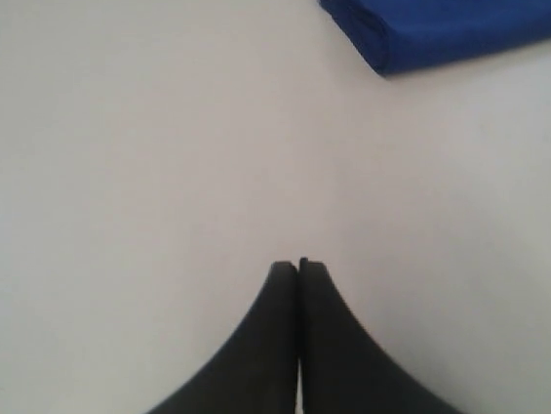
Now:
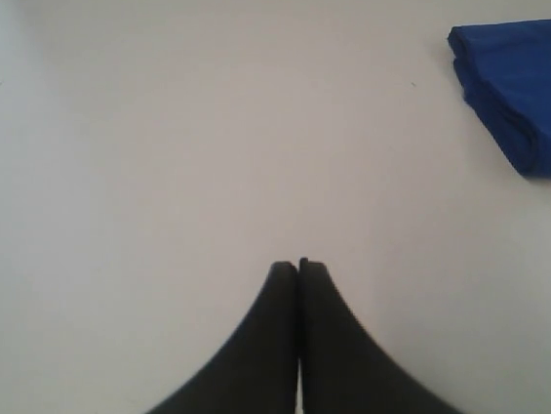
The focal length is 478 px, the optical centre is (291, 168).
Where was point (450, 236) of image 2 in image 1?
[314, 148]
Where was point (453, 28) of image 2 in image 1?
out of view
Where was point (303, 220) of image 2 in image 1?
[165, 161]
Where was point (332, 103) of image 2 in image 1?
[183, 28]
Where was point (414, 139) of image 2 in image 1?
[273, 54]
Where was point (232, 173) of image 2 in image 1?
[79, 125]
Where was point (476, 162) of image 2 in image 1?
[335, 68]
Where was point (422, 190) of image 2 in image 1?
[285, 107]
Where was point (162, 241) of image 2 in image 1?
[6, 215]
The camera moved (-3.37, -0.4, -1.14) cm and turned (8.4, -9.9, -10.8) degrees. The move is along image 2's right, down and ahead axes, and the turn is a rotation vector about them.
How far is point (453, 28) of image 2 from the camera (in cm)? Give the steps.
Match in image 1: out of view, so can't triangulate
Depth by eye ~ 43.2 cm
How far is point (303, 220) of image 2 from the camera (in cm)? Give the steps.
Match in image 1: (165, 161)
Lens distortion: small
With the camera's turn undone = (165, 161) rotated by (-8.4, 9.9, 10.8) degrees = (246, 215)
Disparity in x = 246 - 303 = -57 px
Pixels from centre = 246 - 291 = -45 px
Depth = (focal length * move right - pixels from centre * move ahead) / disparity = (478 * (-3.37) - (-45) * (-1.14)) / (-57) = (-1610.86 - 51.3) / (-57) = -1662.16 / (-57) = 29.2 cm
